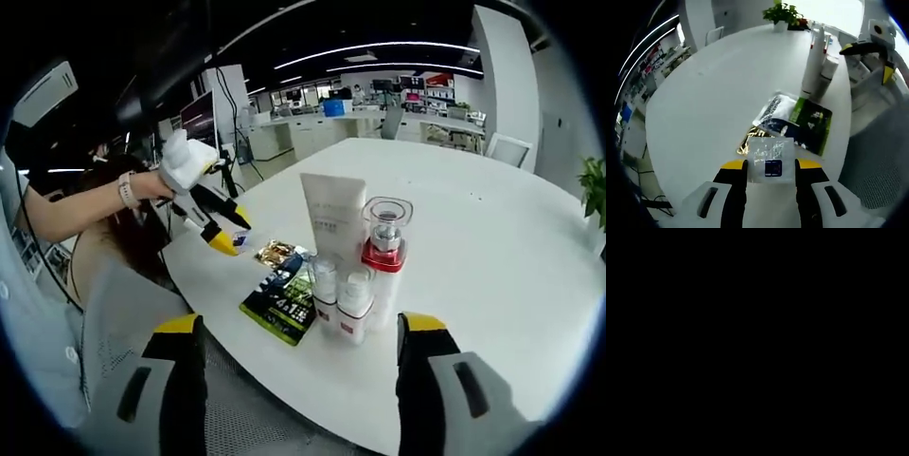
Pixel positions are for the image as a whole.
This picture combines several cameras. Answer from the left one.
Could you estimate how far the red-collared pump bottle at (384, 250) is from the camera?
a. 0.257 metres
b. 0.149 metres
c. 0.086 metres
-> b. 0.149 metres
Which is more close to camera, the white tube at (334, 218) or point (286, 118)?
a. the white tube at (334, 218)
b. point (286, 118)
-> a. the white tube at (334, 218)
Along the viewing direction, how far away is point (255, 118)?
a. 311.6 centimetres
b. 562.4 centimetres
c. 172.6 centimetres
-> a. 311.6 centimetres
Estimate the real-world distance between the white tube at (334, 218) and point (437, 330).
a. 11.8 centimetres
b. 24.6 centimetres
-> a. 11.8 centimetres
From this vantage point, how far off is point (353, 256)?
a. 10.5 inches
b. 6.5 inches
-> b. 6.5 inches
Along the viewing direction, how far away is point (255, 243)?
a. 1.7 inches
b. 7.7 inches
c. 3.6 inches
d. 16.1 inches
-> d. 16.1 inches
